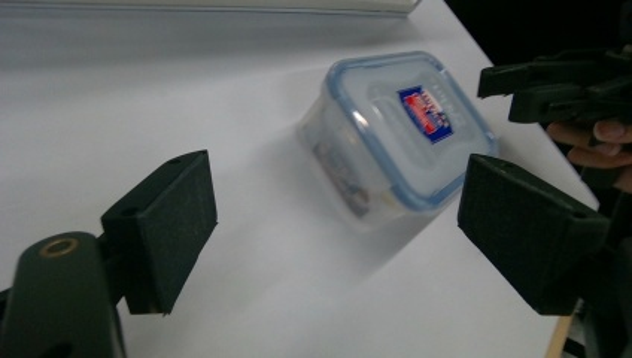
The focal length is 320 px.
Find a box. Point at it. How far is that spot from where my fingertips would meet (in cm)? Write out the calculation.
Where the fingertips would meet: pixel (330, 165), depth ~ 10.8 cm
Box: pixel (406, 127), depth ~ 17.4 cm
Forward = object depth - fingertip depth = 17.4 - 10.8 = 6.6 cm
Right of the fingertips ~ 4.4 cm
Down from the fingertips ~ -2.3 cm
Straight-line distance = sqrt(forward**2 + right**2 + down**2) = sqrt(6.6**2 + 4.4**2 + (-2.3)**2) = 8.3 cm
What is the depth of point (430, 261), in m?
0.214
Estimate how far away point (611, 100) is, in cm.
21.5
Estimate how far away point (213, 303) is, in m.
0.136
